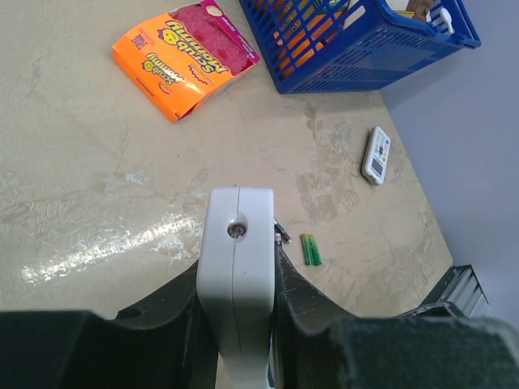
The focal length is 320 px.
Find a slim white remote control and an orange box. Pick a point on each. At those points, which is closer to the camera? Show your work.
Slim white remote control: pixel (377, 153), depth ≈ 60.0 cm
Orange box: pixel (166, 62), depth ≈ 34.8 cm
Comparison: 34.8 < 60.0
Answer: orange box
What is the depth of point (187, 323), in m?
0.07
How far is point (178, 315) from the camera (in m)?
0.07
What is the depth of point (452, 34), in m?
0.49
